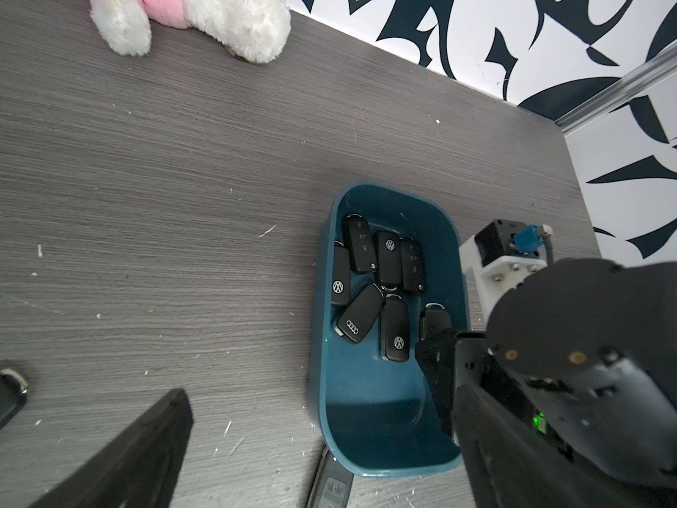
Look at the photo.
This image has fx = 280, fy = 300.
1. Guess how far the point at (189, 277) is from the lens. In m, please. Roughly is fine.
0.26 m
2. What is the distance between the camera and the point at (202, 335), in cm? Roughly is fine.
25 cm
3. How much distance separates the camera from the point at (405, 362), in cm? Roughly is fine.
34 cm
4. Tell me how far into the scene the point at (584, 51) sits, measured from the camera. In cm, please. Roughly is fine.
58 cm
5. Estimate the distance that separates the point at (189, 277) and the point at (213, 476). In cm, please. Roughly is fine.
16 cm
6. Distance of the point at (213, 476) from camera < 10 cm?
no
